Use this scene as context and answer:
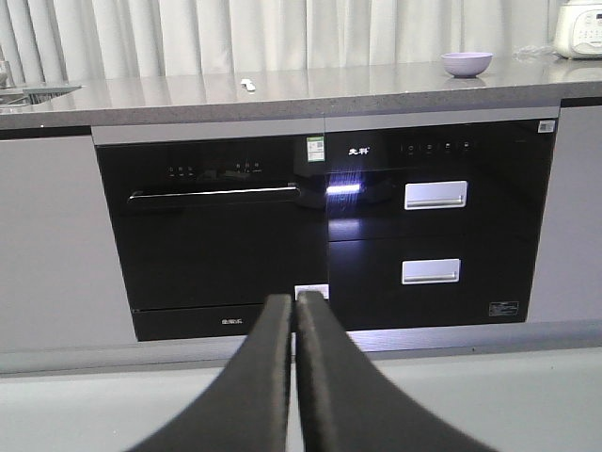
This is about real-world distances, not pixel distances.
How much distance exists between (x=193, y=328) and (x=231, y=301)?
15.0 centimetres

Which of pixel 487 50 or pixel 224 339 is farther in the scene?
pixel 487 50

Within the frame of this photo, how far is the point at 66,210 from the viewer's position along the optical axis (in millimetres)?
1233

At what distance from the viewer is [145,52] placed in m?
1.716

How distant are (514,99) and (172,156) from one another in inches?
33.47

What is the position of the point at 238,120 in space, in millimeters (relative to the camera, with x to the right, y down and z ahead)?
(-128, -213, 1159)

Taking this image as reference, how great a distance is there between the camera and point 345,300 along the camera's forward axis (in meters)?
1.375

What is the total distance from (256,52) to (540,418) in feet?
4.703

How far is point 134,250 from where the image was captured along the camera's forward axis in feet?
4.208

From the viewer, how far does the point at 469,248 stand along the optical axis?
1311 mm

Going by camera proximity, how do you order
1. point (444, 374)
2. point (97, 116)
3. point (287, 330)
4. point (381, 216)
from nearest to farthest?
point (287, 330) → point (97, 116) → point (381, 216) → point (444, 374)

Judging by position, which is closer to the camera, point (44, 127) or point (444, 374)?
point (44, 127)

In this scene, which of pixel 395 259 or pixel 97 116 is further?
pixel 395 259

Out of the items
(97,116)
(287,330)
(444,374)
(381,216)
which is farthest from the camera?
(444,374)

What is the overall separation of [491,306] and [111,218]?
110.9 centimetres

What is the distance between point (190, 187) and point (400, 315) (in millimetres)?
721

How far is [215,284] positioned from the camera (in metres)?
1.337

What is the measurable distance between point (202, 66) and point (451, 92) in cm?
95.0

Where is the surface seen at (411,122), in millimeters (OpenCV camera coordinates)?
(303, -208, 1170)

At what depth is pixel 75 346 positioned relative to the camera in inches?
55.35

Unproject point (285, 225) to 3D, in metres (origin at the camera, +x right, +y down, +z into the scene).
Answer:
(-0.013, 0.053, 1.272)

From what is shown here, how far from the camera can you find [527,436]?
116.3 cm

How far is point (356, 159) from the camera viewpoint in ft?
3.960
